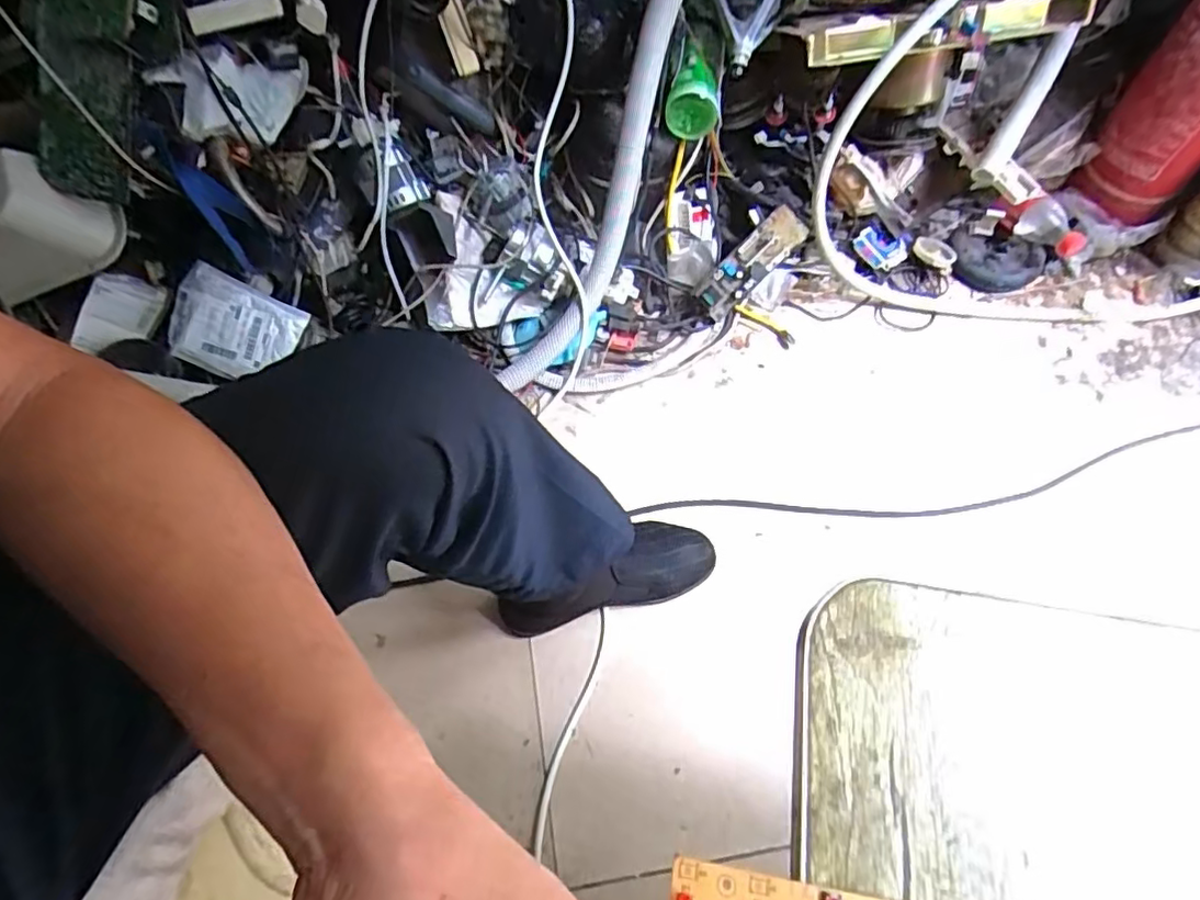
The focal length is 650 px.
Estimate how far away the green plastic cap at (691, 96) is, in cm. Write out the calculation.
Opposite edges: (700, 50), (672, 135)
Actual span ≈ 11.4 cm
Span in pixels = √((700 - 672)² + (135 - 50)²) = 89 px
Depth = focal length × actual span / span in pixels = 650 × 11.4 / 89 = 83.3 cm
